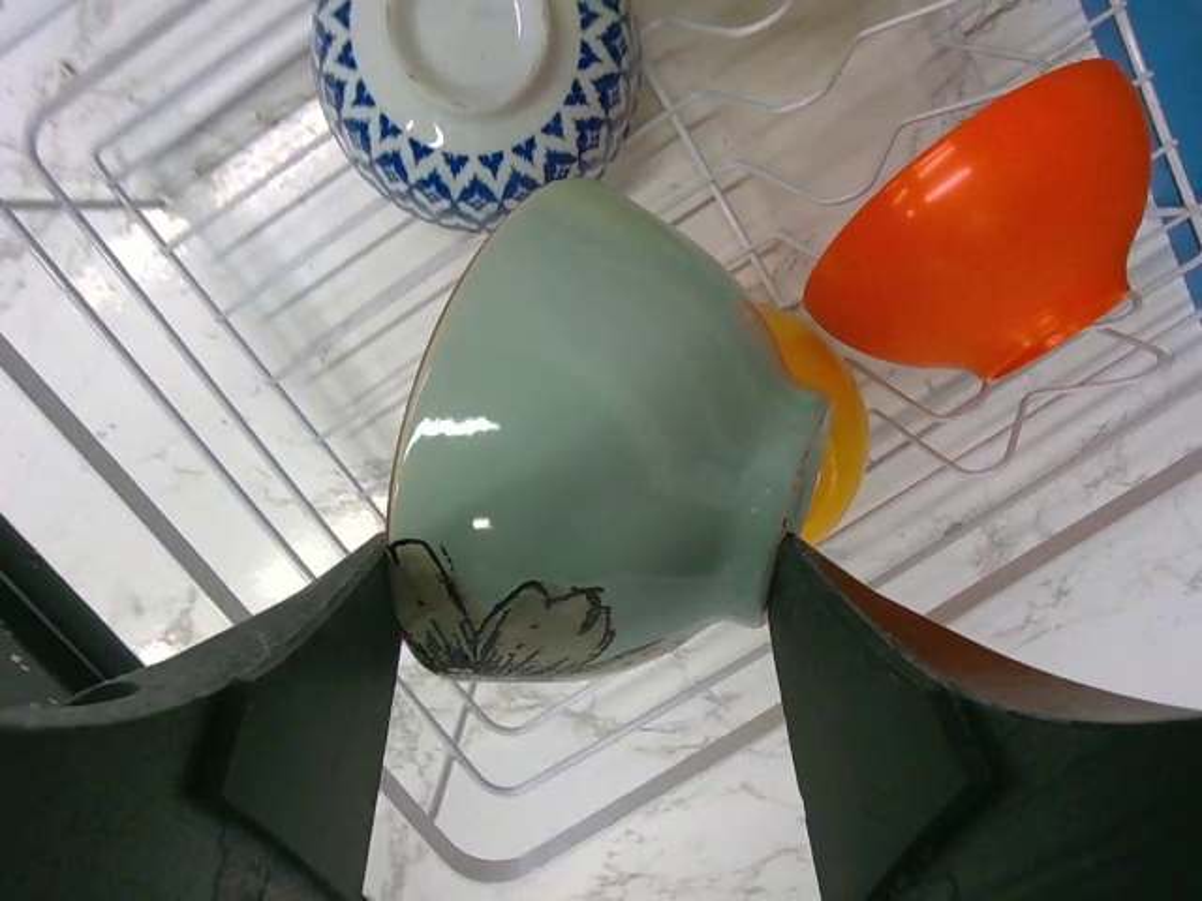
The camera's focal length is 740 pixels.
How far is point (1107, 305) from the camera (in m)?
0.212
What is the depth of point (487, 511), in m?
0.125
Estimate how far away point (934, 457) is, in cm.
34.7
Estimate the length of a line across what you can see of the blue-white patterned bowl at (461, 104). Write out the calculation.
Real span ≈ 10.3 cm
Opposite edges: (325, 115), (631, 115)
Span in the image = 631 - 325 = 306 px
